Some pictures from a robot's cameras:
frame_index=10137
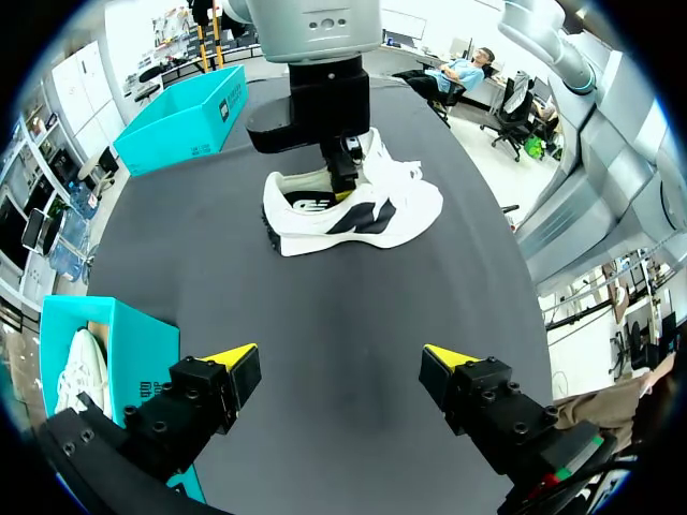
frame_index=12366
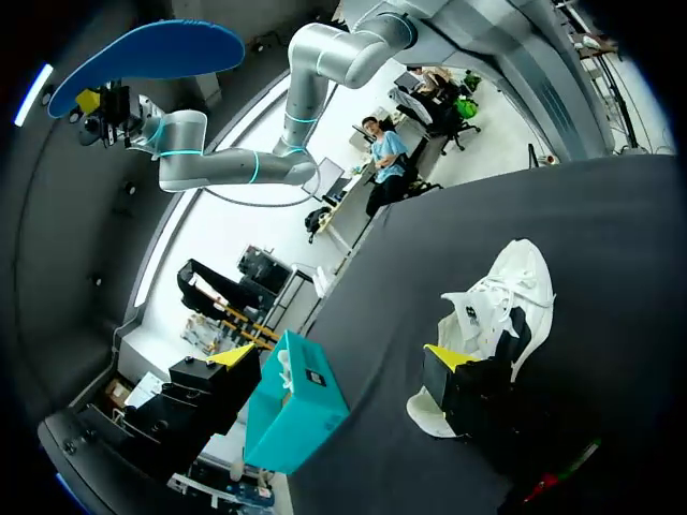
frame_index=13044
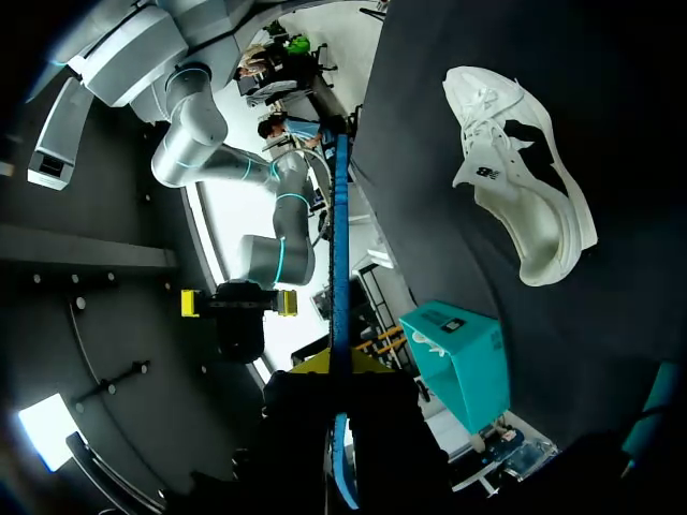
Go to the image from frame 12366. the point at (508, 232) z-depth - 0.336 meters
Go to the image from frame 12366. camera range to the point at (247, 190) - 2.931 meters
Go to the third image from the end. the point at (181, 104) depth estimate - 0.521 meters
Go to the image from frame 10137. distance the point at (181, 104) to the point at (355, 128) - 0.834 meters
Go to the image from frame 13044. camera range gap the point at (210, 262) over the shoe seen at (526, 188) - 2.710 meters
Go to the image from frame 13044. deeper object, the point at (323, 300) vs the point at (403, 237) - the point at (323, 300)
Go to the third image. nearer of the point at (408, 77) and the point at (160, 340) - the point at (408, 77)
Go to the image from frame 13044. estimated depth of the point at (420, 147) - 0.432 meters
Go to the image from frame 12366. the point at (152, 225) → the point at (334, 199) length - 2.595 meters
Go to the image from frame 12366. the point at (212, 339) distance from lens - 2.993 meters
